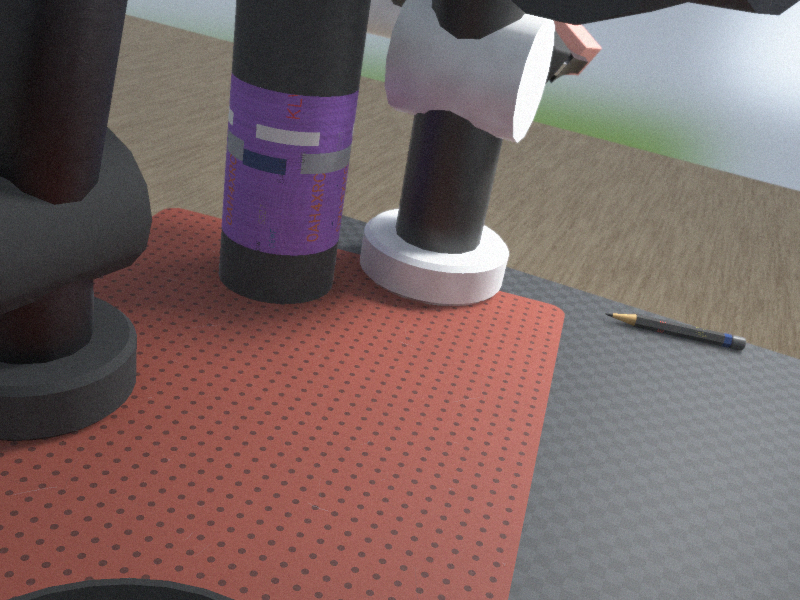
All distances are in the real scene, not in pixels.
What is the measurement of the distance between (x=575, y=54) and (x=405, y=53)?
37.7 centimetres

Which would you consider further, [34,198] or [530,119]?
[530,119]

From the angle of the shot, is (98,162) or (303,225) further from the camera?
(303,225)

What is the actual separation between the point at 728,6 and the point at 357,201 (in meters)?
3.165

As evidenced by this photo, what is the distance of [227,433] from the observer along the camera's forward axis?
47.6 centimetres

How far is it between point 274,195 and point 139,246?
5.30 inches

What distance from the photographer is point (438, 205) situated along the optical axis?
0.640 m

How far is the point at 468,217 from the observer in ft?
2.125

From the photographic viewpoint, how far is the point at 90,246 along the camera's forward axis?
1.407 feet

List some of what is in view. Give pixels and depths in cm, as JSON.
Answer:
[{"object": "pencil", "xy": [682, 330], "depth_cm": 67.0}]

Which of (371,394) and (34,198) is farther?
(371,394)

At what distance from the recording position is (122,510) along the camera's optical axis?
41.1 centimetres

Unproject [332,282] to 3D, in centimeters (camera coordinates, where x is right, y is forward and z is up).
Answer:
(-5.2, 65.4, 1.4)

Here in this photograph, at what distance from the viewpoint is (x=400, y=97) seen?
24.29 inches

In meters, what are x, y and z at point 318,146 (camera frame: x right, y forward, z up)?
(-0.055, 0.567, 0.103)

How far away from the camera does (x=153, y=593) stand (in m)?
0.298

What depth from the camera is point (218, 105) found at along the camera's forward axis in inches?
168.94

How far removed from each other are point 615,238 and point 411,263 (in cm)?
301.6
